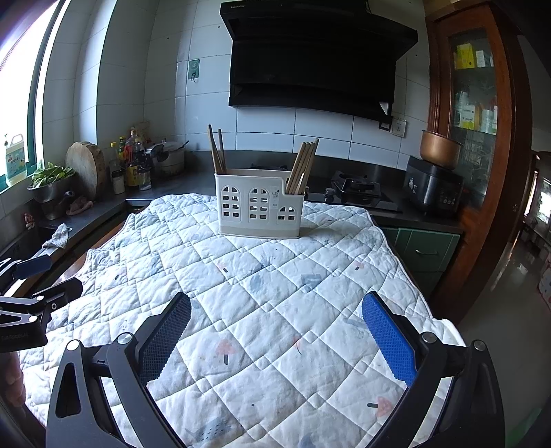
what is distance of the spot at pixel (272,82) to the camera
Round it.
0.88 m
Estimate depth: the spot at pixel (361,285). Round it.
0.36 m
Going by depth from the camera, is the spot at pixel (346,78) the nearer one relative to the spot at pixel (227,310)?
no
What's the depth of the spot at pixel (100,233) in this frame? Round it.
0.61 m
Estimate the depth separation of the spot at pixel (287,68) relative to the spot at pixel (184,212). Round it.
0.24 m
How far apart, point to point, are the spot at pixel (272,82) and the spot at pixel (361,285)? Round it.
1.02 m
